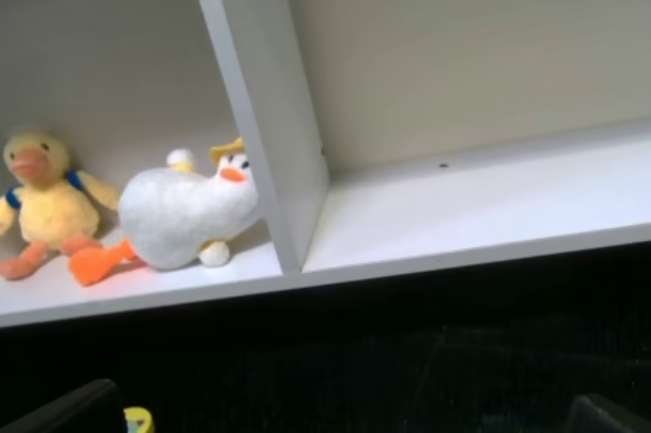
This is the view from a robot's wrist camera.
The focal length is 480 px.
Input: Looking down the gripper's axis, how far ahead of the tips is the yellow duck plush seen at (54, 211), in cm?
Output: about 31.1 centimeters
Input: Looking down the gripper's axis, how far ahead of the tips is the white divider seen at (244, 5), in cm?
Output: about 24.3 centimeters
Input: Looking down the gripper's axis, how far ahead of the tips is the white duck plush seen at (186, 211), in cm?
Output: about 23.1 centimeters
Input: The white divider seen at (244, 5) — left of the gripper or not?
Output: yes
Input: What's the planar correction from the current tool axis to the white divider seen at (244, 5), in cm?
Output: 6.8 centimeters left, 6.7 centimeters up
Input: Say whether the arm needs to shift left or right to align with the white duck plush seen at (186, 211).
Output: left
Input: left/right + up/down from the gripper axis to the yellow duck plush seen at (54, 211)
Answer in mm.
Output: 272 millimeters left, 99 millimeters down
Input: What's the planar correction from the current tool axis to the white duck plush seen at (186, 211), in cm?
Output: 12.0 centimeters left, 6.3 centimeters down
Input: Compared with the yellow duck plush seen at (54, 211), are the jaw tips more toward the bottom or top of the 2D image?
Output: bottom
